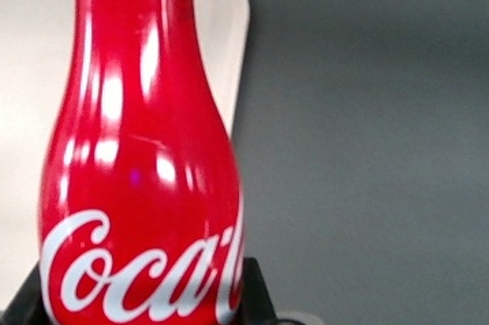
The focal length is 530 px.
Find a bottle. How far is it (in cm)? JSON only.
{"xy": [142, 231], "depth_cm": 11.0}
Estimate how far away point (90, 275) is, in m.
0.11
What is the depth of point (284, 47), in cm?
35.3
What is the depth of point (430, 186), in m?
0.35
